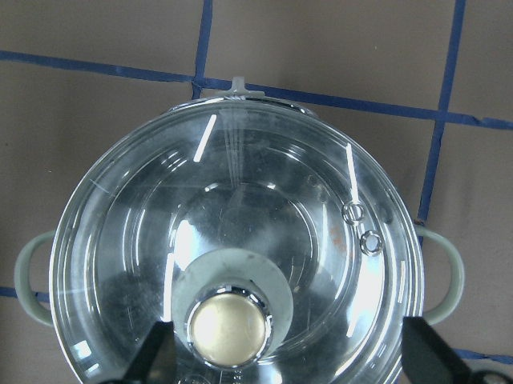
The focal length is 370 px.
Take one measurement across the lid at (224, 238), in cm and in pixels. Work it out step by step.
True size ~ 23.0 cm
Opposite edges: (55, 238), (416, 238)
Apparent size = 416 - 55 = 361 px
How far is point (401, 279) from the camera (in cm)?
24.8
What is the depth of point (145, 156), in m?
0.246
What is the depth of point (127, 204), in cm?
26.0
